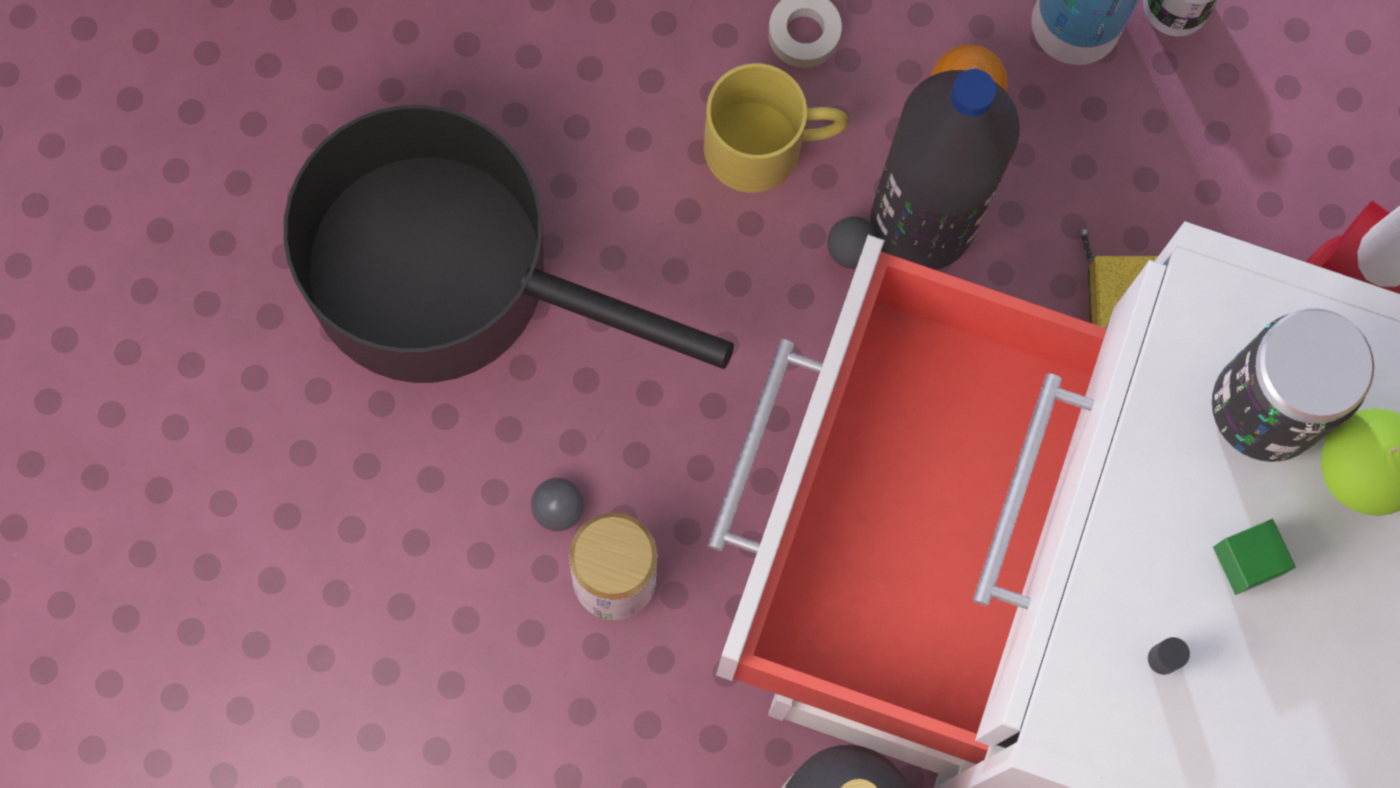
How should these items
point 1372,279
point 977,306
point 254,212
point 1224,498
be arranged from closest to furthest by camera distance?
1. point 1224,498
2. point 977,306
3. point 1372,279
4. point 254,212

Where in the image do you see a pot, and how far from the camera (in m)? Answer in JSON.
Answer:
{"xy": [436, 249], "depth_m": 1.966}

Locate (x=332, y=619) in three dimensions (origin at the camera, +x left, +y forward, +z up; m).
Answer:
(0.291, 1.900, -0.179)

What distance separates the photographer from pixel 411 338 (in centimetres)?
194.9

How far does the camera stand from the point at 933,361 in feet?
5.885

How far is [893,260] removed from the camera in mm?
1710

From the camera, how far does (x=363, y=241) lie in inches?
77.41

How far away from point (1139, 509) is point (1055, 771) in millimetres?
171

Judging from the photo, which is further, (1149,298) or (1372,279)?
(1372,279)

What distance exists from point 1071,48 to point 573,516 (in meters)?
0.568

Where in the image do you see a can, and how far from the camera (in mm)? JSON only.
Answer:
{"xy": [613, 566], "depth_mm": 1792}

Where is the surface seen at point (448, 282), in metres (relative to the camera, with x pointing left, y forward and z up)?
(0.205, 1.960, 0.091)

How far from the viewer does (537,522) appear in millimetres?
1902

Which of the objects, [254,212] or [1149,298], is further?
[254,212]

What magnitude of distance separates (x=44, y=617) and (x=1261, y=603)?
96.0cm

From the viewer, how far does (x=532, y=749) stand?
1.881 metres

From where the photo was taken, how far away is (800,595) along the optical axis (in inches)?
68.96

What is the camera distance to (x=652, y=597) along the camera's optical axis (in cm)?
191.0

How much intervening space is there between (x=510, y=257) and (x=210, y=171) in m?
0.259
